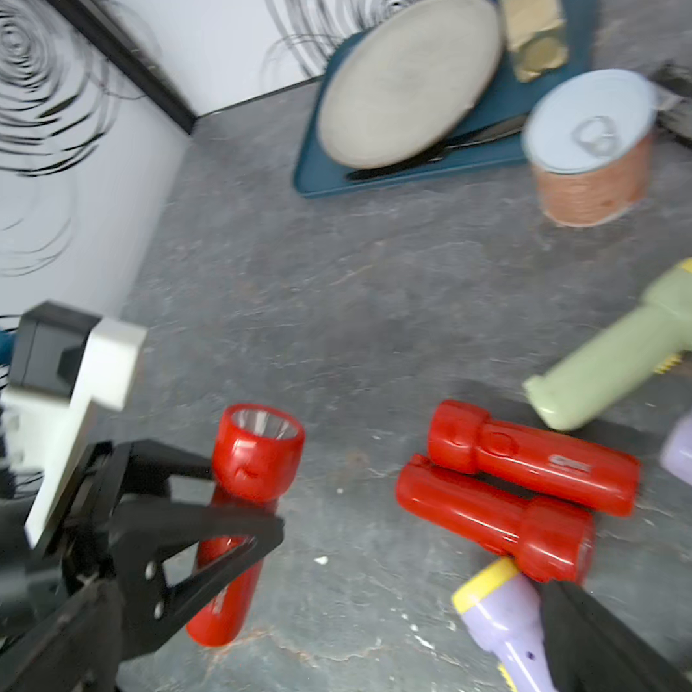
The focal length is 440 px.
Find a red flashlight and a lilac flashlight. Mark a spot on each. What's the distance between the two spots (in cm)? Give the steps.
Red flashlight: at (548, 461), depth ≈ 26.1 cm
Lilac flashlight: at (496, 599), depth ≈ 24.9 cm
Gap across the image ≈ 7.9 cm
Depth gap = 26.1 − 24.9 = 1.2 cm
Distance = √(gap across the image² + depth gap²) = √(7.9² + 1.2²) = 8.0 cm
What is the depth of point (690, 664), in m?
0.228
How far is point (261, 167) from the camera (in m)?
0.597
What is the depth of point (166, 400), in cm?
54.7
